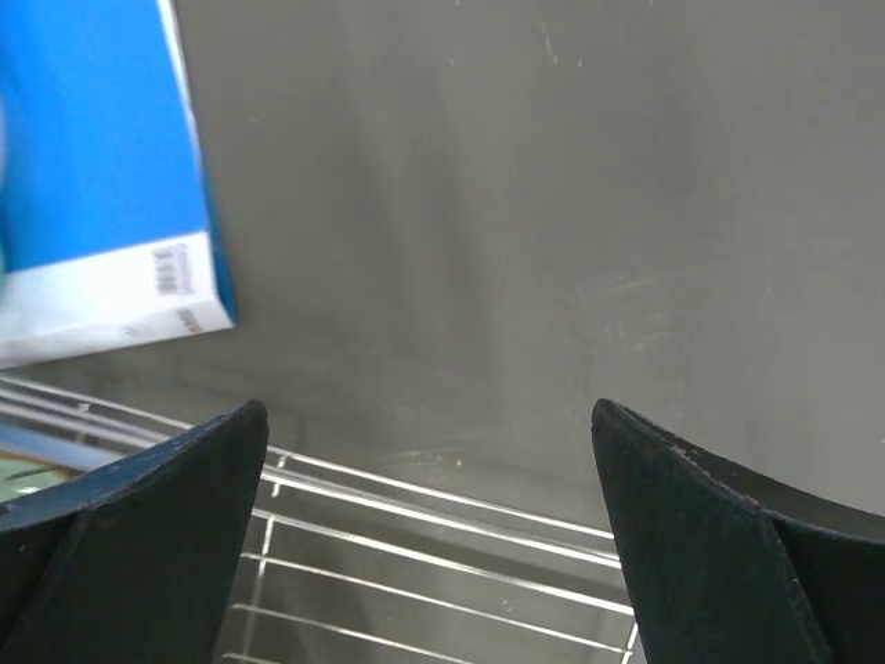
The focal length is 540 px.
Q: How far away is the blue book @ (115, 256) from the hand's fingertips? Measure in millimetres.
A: 222
